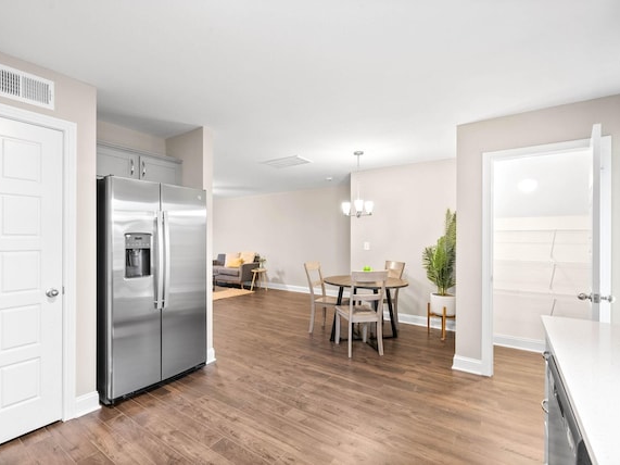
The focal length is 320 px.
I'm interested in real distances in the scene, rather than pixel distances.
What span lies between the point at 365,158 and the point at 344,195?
2.36 m

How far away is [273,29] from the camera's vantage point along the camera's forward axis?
1.84 metres

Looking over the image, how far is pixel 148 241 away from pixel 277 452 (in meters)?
1.93

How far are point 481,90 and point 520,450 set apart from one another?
2.59 meters

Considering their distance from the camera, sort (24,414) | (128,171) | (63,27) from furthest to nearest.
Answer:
(128,171) > (24,414) > (63,27)

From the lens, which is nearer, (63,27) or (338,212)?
(63,27)

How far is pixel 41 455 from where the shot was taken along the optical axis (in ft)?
6.35

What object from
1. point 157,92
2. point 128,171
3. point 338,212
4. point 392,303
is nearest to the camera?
point 157,92

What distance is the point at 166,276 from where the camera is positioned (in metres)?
2.85

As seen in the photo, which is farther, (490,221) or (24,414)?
(490,221)

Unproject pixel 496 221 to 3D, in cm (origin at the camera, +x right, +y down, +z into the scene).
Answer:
(243, -15, 432)

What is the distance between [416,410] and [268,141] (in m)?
3.20

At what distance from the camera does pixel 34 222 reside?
215 cm

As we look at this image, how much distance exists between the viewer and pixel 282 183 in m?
6.95

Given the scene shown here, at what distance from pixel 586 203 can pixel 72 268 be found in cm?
526

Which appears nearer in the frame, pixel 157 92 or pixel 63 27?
pixel 63 27

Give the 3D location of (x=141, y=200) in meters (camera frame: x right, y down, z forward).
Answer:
(-1.44, -0.27, 2.70)

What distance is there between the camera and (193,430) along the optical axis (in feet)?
7.34

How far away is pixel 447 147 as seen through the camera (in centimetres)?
432

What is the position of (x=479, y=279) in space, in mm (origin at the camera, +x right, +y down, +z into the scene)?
(1705, 477, 3335)

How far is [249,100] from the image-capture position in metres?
2.81

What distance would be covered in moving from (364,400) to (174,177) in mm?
2967

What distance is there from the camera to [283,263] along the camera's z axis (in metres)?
8.21
